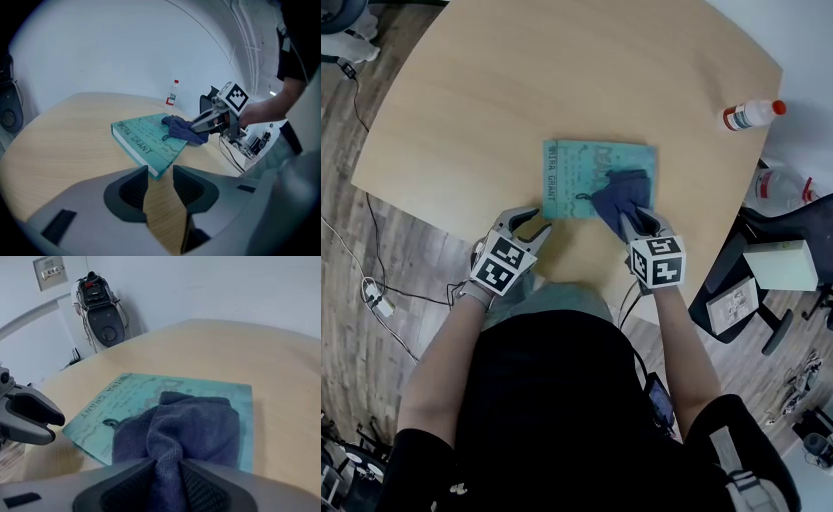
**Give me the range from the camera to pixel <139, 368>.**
38.4 cm

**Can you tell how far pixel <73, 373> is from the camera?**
49.8 cm

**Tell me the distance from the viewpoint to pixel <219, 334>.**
52.5 cm

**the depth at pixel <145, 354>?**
47.2 cm

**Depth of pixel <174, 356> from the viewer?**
40.6 cm

